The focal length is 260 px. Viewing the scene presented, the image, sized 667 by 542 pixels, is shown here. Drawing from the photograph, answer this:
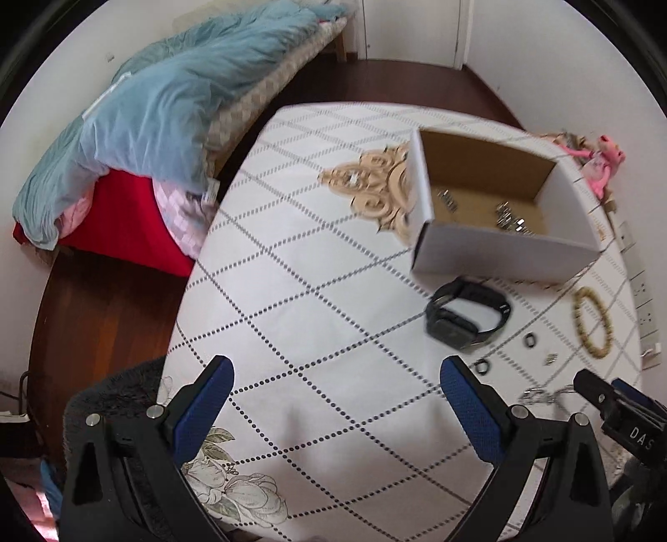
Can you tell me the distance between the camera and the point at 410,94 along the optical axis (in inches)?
47.01

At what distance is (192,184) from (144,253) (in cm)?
29.7

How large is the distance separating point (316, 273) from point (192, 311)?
0.123 metres

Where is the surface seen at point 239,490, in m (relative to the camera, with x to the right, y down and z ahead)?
(-0.077, 0.166, 0.144)

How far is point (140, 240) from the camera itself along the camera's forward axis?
44.1cm

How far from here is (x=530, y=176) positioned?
0.207 m

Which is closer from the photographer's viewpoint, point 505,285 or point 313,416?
point 313,416

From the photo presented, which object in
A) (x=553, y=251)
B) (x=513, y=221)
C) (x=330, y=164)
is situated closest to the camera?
(x=553, y=251)

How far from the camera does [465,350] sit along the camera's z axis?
179mm

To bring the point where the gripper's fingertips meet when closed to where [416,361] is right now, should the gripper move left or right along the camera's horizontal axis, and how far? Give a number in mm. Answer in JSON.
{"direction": "right", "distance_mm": 62}

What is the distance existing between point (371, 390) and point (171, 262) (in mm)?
509

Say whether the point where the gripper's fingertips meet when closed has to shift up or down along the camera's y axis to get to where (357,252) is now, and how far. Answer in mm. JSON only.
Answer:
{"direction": "up", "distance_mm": 62}

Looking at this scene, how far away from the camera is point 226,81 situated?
0.340 meters

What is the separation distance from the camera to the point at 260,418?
17.1cm

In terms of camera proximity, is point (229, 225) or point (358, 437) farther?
point (229, 225)

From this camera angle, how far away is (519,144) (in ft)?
0.949

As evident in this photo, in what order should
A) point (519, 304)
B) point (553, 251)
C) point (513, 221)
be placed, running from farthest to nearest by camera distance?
point (513, 221) > point (519, 304) > point (553, 251)

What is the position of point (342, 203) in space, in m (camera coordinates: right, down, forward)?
(0.007, -0.081, 0.252)

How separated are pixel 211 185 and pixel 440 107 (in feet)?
4.547

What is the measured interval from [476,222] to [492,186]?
60mm

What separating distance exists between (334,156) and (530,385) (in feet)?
1.052

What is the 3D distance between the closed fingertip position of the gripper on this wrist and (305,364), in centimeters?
6.7

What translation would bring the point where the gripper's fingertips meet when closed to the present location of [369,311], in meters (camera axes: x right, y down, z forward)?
(0.028, -0.012, 0.070)

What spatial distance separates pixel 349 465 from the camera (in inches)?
5.96

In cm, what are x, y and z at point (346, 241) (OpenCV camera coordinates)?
(1.0, -3.8, 23.1)

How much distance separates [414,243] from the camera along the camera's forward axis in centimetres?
18.8

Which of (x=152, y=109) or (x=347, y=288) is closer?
(x=347, y=288)
